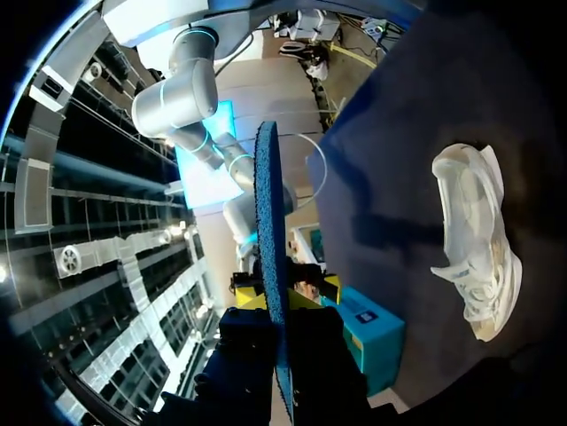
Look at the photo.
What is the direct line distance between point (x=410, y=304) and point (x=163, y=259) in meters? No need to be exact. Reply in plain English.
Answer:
My estimate is 6.2m.
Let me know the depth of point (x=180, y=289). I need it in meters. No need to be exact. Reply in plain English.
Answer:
It's 4.9m away.
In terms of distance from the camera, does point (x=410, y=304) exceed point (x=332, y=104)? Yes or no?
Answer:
no
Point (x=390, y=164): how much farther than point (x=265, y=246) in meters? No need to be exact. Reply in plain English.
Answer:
0.3m behind.
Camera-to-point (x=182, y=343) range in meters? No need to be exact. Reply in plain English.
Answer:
It's about 4.2m away.
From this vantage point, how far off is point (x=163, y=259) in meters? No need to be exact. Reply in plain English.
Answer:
4.9m.
